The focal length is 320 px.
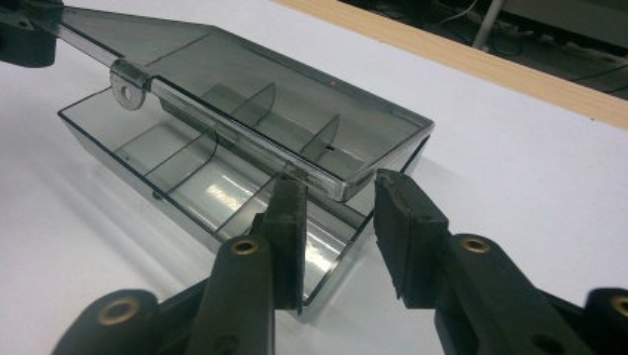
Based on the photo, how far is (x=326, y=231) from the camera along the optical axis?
0.627 feet

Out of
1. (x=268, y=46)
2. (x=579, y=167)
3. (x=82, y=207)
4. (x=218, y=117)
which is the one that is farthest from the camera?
(x=268, y=46)

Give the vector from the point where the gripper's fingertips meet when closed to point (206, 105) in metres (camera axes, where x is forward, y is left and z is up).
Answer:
(0.018, 0.052, 0.037)

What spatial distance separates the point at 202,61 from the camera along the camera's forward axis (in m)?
0.18

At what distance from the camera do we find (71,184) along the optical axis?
0.680ft

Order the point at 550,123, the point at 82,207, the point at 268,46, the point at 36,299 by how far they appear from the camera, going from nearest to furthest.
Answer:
1. the point at 36,299
2. the point at 82,207
3. the point at 550,123
4. the point at 268,46

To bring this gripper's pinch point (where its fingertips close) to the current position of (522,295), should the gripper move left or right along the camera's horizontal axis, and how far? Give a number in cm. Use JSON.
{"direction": "right", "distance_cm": 2.8}

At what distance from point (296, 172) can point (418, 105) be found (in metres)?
0.20

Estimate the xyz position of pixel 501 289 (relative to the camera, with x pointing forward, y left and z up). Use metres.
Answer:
(0.057, -0.034, -0.020)

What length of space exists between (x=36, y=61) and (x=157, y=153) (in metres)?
0.09

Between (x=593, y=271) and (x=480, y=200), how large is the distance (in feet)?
0.23

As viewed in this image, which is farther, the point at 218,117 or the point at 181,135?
the point at 181,135

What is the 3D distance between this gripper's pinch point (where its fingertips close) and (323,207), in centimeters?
8.4

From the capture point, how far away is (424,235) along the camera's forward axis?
74mm

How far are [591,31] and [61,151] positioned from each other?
162.5cm

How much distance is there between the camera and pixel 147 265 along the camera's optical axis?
0.573ft

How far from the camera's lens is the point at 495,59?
0.36 metres

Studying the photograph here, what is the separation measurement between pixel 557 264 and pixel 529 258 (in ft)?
0.05

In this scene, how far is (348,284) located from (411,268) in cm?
10.3

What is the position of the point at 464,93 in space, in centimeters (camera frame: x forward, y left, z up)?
(28.3, -13.4, 7.4)

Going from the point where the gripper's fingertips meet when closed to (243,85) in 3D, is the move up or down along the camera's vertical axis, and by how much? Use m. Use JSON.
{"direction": "up", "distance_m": 0.056}

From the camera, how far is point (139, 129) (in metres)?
0.23

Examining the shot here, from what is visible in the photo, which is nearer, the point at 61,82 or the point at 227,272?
the point at 227,272

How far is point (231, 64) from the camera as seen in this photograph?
0.18 meters

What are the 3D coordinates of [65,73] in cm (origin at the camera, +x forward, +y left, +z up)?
(28.2, 21.8, 9.3)

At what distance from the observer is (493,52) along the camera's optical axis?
1487mm

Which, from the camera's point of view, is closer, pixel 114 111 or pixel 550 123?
pixel 114 111
